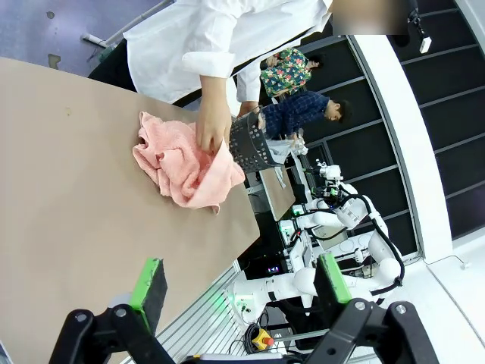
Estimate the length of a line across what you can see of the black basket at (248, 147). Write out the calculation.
Actual span: about 21.4 cm
Edges: (238, 118), (260, 170)
Span in pixels = sqrt((260 - 238)^2 + (170 - 118)^2) = 56 px
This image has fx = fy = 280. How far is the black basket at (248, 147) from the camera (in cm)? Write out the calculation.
Depth = focal length * actual span / span in pixels = 280 * 21.4 / 56 = 107.0 cm
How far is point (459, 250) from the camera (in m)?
3.67
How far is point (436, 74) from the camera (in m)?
3.63
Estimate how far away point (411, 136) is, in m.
3.99
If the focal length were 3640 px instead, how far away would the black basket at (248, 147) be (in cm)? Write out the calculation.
Depth = focal length * actual span / span in pixels = 3640 * 21.4 / 56 = 1391.0 cm
